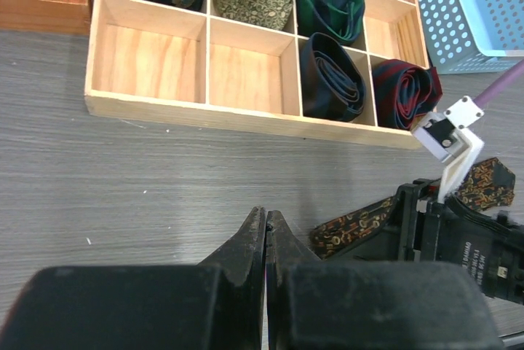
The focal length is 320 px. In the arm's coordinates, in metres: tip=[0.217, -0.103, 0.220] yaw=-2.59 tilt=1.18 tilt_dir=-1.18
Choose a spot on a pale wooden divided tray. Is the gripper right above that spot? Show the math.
Pale wooden divided tray: at (191, 68)
Going straight down, the gripper lands at: (196, 243)
Gap right in the image ≈ -0.020 m
Gap up in the image ≈ 0.202 m
Image right, in the arm's axes = (cos(yaw), sin(yaw)) = (cos(-2.59), sin(-2.59)) = (-0.852, -0.524)
Image up, in the arm's axes = (-sin(yaw), cos(yaw)) = (0.524, -0.852)
Move = gap right × image right + gap up × image up = -0.020 × (-0.852, -0.524) + 0.202 × (0.524, -0.852) = (0.123, -0.162) m
Target = tip + move = (0.217, -0.103) + (0.123, -0.162) = (0.340, -0.265) m
Distance to move = √(0.123² + (-0.162)²) = 0.203 m
Lined up (within 0.02 m)? 0.203 ≥ 0.02, so no
